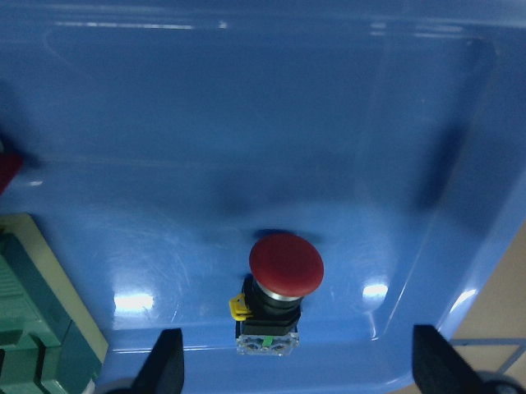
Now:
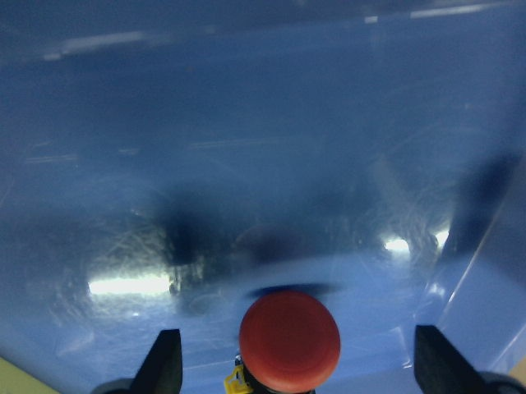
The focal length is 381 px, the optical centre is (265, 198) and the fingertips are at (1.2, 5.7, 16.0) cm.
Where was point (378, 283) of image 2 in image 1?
[356, 242]
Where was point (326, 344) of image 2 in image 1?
[314, 268]
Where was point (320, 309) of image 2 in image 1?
[312, 248]
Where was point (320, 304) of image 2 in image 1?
[312, 245]
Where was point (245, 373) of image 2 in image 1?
[246, 298]
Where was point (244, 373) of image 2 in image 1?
[245, 298]
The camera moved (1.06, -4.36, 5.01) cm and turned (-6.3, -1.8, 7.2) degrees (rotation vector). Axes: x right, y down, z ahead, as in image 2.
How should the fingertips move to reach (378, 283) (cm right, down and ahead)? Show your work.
In image 1: (356, 242)
Lens distortion: small
Corrected for the turn = (356, 242) rotated by (6.3, 1.8, -7.2) degrees = (370, 188)
Disparity in y = 188 − 283 = -95 px
Pixels from centre = 188 − 198 = -10 px
Depth = (focal length × move down − pixels from centre × move ahead) / disparity = (381 × (-4.36) − (-10) × 5.01) / (-95) = (-1661.16 − (-50.1)) / (-95) = -1611.06 / (-95) = 17.0 cm
Right of the camera = (x − centre x) × depth / focal length = (378 − 265) × 17.0 / 381 = 5.0 cm
Down from the camera = (y − centre y) × depth / focal length = (283 − 198) × 17.0 / 381 = 3.8 cm
From the fingertips = (right, down, depth) − fingertips = (5.0, 3.8, 17.0) − (1.2, 5.7, 16.0) = (3.8, -1.9, 1.0) cm
Between the fingers? maybe
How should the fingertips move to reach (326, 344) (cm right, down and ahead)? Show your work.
In image 1: (314, 268)
Lens distortion: small
Corrected for the turn = (314, 268) rotated by (6.3, 1.8, -7.2) degrees = (331, 218)
Disparity in y = 218 − 344 = -126 px
Pixels from centre = 218 − 198 = 20 px
Depth = (focal length × move down − pixels from centre × move ahead) / disparity = (381 × (-4.36) − 20 × 5.01) / (-126) = (-1661.16 − 100.2) / (-126) = -1761.36 / (-126) = 14.0 cm
Right of the camera = (x − centre x) × depth / focal length = (326 − 265) × 14.0 / 381 = 2.2 cm
Down from the camera = (y − centre y) × depth / focal length = (344 − 198) × 14.0 / 381 = 5.4 cm
From the fingertips = (right, down, depth) − fingertips = (2.2, 5.4, 14.0) − (1.2, 5.7, 16.0) = (1.0, -0.3, -2.0) cm
Between the fingers? yes
